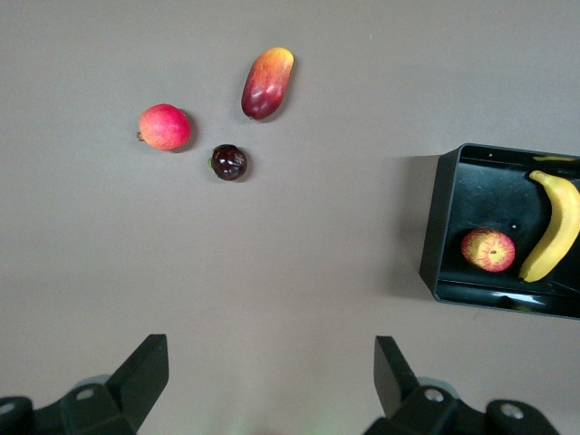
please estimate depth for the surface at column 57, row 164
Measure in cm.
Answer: 63.9 centimetres
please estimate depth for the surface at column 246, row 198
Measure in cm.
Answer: 63.2 centimetres
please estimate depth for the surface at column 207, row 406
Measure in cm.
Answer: 68.7 centimetres
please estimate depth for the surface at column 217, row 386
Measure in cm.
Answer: 68.1 centimetres
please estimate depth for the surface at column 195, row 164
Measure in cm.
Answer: 62.8 centimetres
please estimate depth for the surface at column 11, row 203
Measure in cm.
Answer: 65.1 centimetres
